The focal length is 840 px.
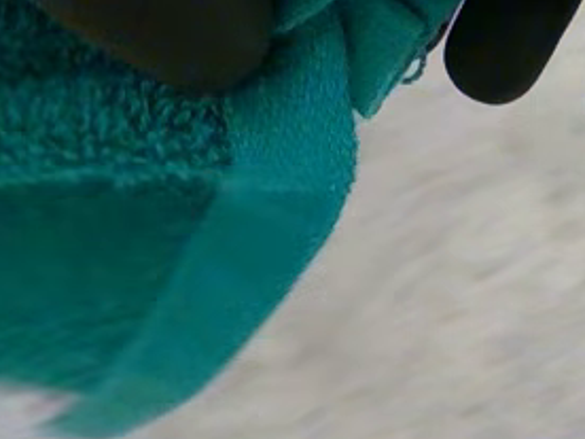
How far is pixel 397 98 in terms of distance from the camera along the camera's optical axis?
1.881 feet

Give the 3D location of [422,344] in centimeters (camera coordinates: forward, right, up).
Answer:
(58.6, 9.1, -8.6)

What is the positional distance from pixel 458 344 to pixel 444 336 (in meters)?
0.013

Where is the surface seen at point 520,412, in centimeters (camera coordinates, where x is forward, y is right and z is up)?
(60.0, 16.3, -13.7)

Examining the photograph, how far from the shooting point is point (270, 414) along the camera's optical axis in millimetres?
576

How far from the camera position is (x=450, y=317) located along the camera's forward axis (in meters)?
0.588

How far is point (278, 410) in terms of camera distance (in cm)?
57.7

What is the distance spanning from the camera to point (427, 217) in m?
0.581

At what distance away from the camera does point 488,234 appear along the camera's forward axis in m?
0.587

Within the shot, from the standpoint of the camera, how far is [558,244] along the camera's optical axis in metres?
0.595

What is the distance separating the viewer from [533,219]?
0.591 metres

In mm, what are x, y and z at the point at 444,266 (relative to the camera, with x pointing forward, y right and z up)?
(585, 107, -32)

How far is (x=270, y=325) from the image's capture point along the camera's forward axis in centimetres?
57.2
